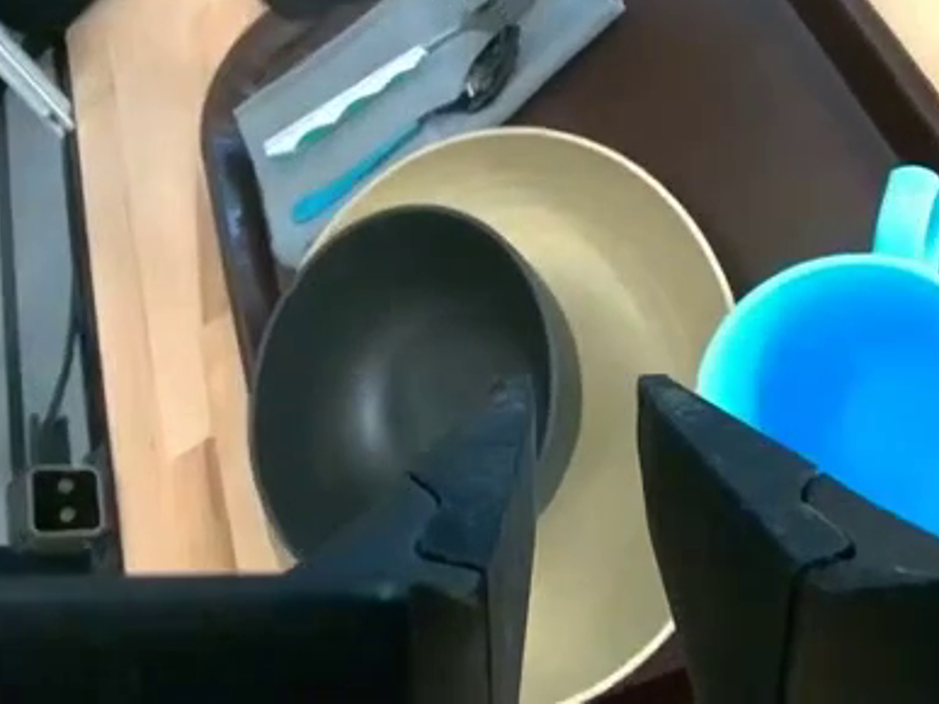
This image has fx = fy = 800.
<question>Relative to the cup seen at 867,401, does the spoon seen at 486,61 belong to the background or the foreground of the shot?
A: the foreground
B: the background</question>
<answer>B</answer>
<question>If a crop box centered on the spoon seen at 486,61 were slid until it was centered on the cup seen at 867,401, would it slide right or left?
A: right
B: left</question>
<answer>A</answer>
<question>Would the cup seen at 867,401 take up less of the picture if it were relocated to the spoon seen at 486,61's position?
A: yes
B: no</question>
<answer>A</answer>
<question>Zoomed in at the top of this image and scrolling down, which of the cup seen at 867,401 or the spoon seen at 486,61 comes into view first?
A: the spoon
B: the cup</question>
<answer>A</answer>
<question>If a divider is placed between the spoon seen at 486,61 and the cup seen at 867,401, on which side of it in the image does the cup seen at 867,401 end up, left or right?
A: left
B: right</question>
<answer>B</answer>
